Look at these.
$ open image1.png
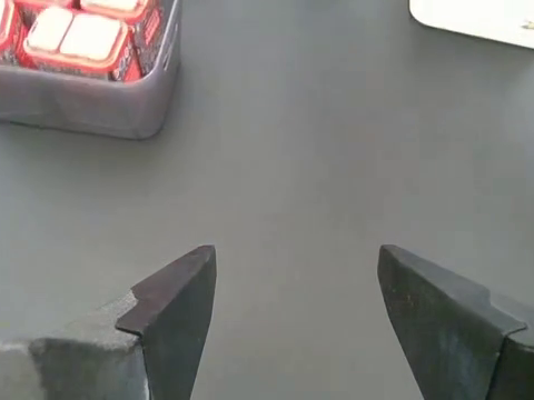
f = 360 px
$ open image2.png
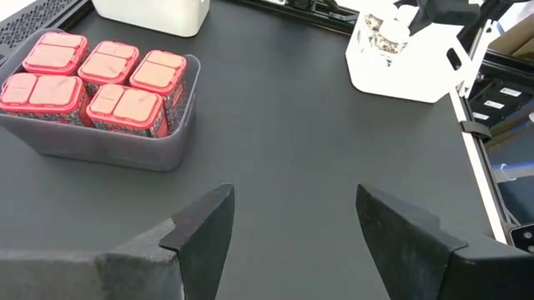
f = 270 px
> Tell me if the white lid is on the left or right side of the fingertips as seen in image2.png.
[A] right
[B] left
A
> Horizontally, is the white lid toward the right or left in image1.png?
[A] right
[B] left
B
